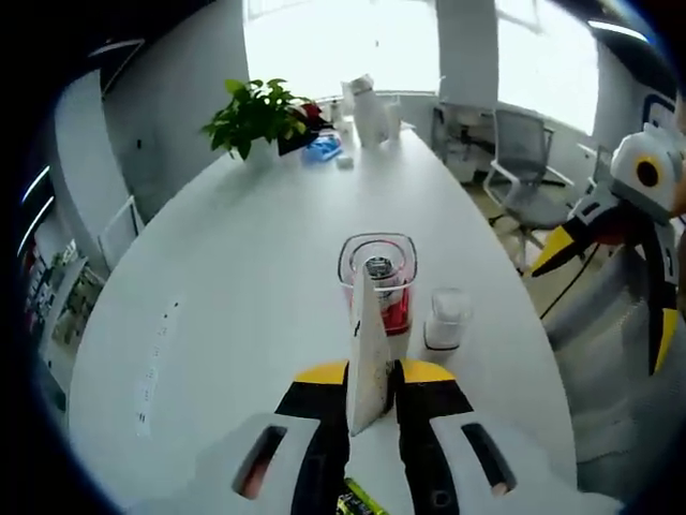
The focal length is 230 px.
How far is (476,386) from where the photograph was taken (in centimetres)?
19.8

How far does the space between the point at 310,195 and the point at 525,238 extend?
4.479 ft

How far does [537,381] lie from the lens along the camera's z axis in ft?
0.60

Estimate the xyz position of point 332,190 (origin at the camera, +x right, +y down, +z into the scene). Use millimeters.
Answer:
(-80, -175, 522)

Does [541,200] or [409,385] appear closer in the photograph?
[409,385]

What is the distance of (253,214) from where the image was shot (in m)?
0.49

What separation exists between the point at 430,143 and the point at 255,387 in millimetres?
2278

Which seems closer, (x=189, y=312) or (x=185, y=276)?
(x=189, y=312)

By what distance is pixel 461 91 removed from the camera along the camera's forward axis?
1516mm

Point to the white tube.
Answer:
(368, 354)

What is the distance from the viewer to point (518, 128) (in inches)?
39.18

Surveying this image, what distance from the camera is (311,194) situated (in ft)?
1.70

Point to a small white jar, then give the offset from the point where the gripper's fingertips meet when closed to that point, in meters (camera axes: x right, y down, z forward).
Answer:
[444, 319], offset (0.053, -0.015, 0.013)

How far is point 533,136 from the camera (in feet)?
3.37

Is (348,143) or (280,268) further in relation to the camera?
(348,143)

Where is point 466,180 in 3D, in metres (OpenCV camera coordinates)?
(0.955, -0.786, 1.910)

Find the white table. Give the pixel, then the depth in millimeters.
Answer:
[237,269], 357 millimeters

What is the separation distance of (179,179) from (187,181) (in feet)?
0.40

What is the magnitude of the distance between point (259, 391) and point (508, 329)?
1.021ft

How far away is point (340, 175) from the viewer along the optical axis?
1.924ft
